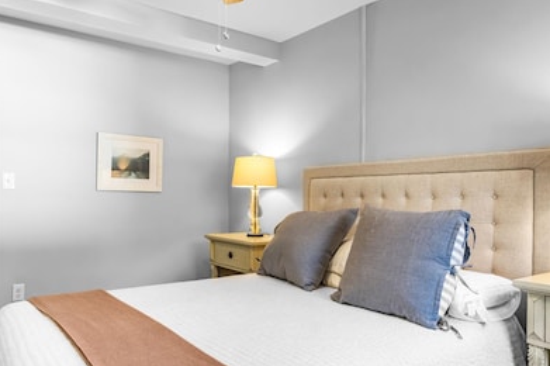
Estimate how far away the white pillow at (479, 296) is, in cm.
182.7
